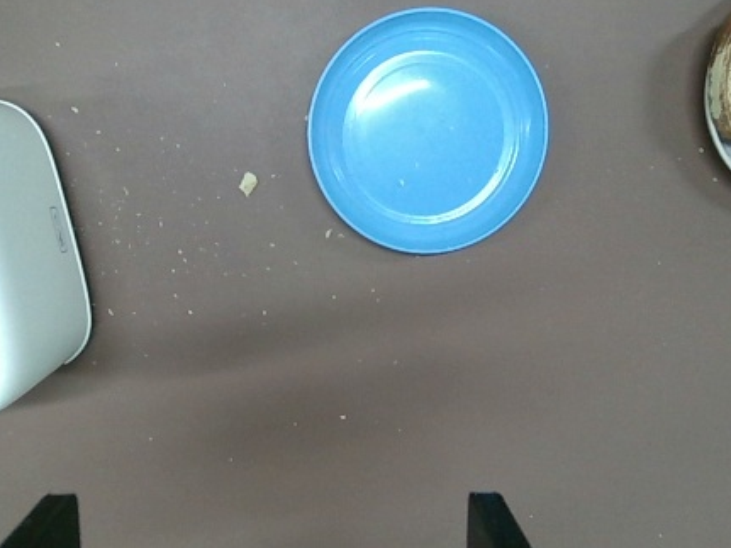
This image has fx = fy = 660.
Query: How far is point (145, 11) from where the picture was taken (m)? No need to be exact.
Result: Close to 0.53 metres.
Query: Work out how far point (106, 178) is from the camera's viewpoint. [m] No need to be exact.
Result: Looks like 0.54 metres.
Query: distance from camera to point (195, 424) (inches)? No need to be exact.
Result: 23 inches, roughly.
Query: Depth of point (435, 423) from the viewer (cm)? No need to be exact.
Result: 61 centimetres, roughly.
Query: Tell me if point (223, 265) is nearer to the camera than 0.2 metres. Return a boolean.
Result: false
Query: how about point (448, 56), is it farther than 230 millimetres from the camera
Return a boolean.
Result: true
